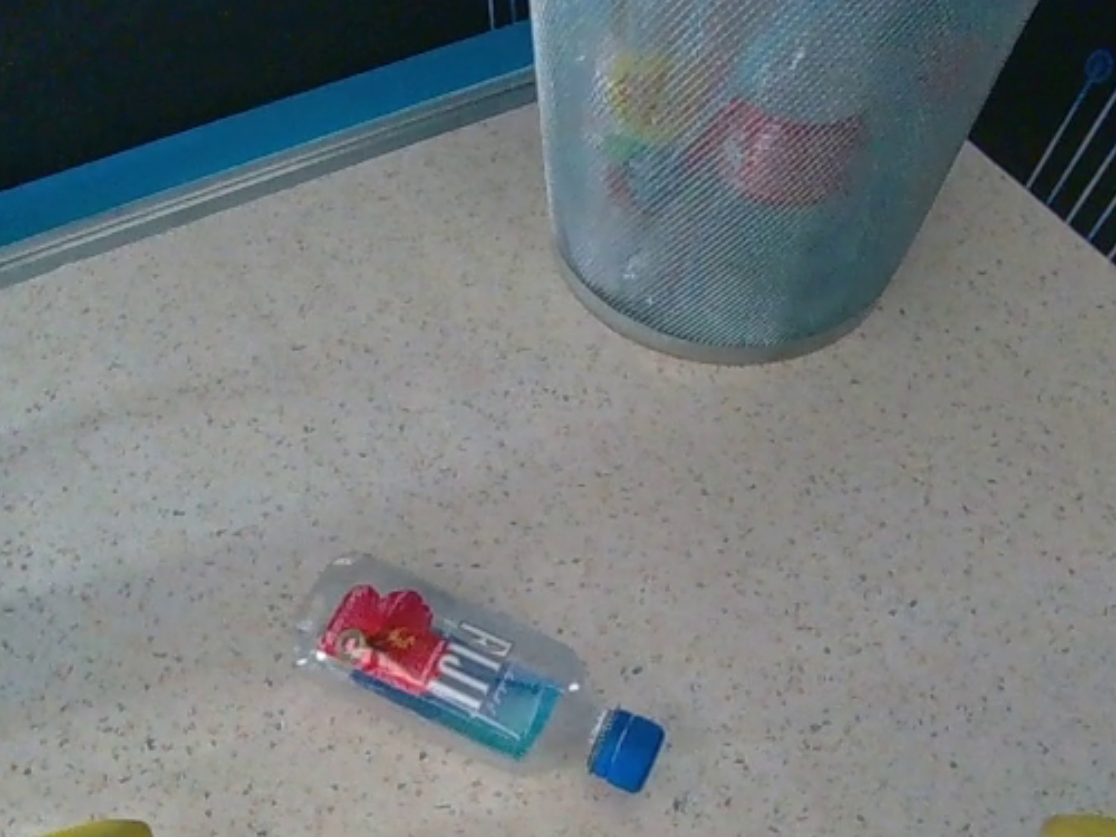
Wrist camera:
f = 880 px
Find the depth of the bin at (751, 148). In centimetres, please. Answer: around 37.3 centimetres
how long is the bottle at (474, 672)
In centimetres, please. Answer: around 16.1 centimetres
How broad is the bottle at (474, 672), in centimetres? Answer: around 5.2 centimetres
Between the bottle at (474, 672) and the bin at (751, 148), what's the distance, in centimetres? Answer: around 25.0 centimetres
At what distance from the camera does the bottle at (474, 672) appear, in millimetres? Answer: around 350 millimetres
